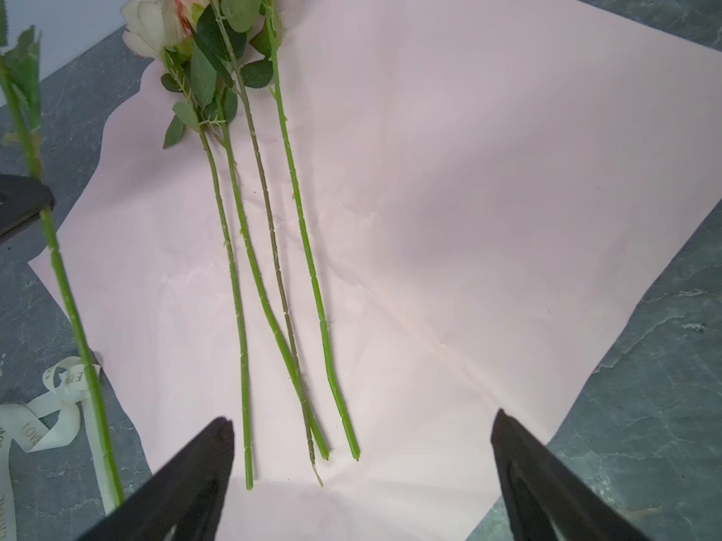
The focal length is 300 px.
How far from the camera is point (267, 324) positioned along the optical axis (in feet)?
0.925

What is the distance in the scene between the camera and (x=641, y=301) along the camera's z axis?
0.191m

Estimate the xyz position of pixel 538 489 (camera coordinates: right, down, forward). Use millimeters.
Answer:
(41, 47, 71)

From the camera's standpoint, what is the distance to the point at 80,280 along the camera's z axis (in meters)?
0.389

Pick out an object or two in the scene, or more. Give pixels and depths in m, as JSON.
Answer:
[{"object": "pink wrapping paper", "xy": [487, 187], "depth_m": 0.228}]

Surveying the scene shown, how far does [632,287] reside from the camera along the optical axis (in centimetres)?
19.2

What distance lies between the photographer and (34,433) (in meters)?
0.372

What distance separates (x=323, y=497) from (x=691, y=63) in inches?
15.28

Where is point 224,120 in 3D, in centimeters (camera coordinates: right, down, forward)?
(-14.6, -15.1, 32.2)

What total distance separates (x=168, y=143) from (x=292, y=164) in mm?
192

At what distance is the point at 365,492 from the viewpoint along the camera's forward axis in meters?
0.236

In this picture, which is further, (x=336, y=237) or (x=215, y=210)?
(x=215, y=210)

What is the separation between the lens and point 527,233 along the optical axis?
0.708ft

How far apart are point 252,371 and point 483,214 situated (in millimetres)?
235

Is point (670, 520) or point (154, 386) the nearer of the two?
point (670, 520)

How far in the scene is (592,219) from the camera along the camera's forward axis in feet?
0.667

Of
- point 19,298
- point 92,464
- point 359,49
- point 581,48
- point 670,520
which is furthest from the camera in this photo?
point 19,298

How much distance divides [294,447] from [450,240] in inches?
8.06
